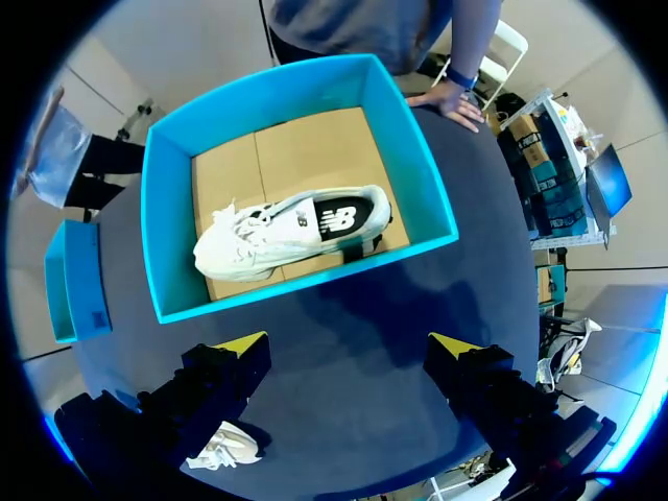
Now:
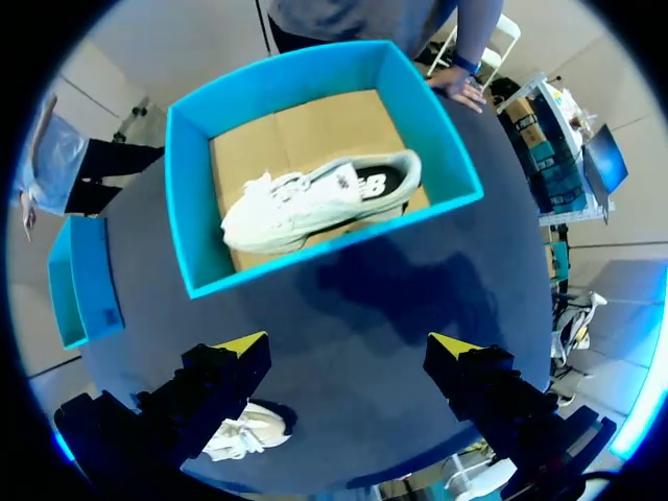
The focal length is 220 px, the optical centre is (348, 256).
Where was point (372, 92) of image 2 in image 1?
[357, 110]
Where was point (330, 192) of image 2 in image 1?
[289, 230]
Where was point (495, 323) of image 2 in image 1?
hidden
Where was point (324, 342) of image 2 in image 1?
[291, 369]
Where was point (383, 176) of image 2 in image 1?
[353, 209]
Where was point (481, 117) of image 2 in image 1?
[478, 137]
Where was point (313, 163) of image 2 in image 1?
[287, 190]
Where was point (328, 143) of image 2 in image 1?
[305, 167]
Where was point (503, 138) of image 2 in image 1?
[500, 160]
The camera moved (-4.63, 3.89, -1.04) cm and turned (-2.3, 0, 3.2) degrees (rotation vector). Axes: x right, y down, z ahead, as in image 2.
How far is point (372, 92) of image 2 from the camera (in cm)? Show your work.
Match in image 1: (357, 110)
Lens distortion: too large to triangulate
Estimated depth ≈ 35.4 cm
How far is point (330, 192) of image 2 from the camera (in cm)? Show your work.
Match in image 1: (289, 230)
Lens distortion: small
Corrected for the turn = (289, 230) rotated by (2.3, 0, -3.2) degrees = (287, 224)
Parallax in x = 287 - 330 = -43 px
Pixels from centre = 287 - 348 = -61 px
Depth = (focal length × move right - pixels from centre × move ahead) / parallax = (220 × (-4.63) - (-61) × (-1.04)) / (-43) = (-1018.6 - 63.44) / (-43) = -1082.04 / (-43) = 25.2 cm
